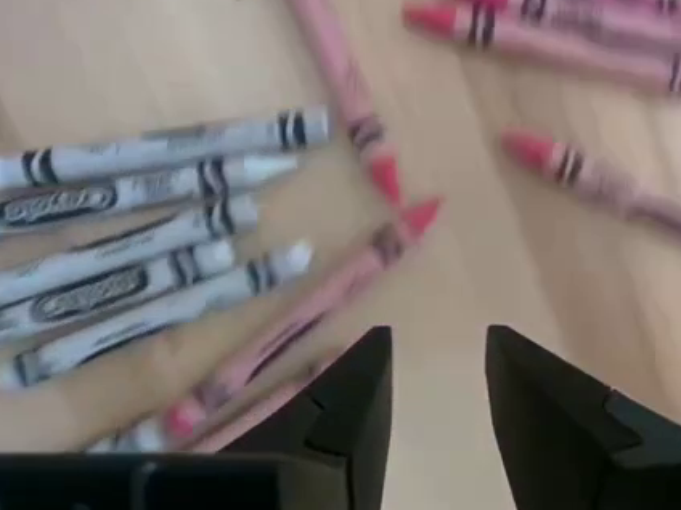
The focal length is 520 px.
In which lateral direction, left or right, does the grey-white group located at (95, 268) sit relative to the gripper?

left

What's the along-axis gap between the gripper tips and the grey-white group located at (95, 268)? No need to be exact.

2 cm

